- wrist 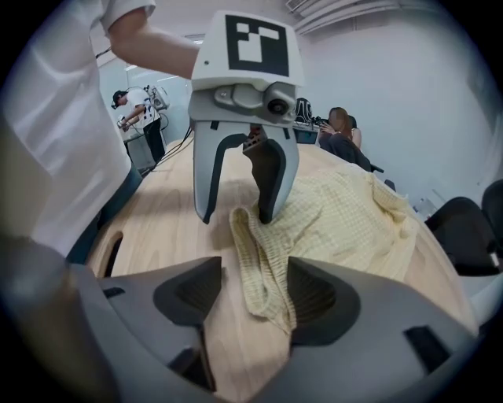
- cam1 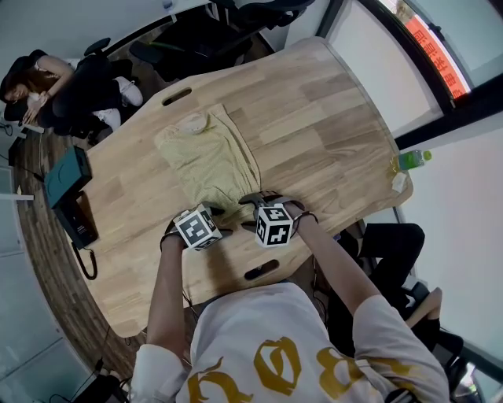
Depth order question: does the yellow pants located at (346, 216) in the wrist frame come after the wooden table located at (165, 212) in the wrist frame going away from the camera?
No.
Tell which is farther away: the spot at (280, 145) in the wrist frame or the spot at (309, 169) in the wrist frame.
The spot at (309, 169) in the wrist frame.
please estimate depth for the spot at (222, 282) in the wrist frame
10.0cm.
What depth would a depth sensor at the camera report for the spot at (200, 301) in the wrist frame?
6.1cm.
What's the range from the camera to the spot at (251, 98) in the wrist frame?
8.0cm.
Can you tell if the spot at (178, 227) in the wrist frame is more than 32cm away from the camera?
No.
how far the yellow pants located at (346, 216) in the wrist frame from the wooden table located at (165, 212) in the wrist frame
26.6cm.
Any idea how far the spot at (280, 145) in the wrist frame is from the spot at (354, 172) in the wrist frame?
23.0cm.
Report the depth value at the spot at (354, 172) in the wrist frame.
21.9cm.
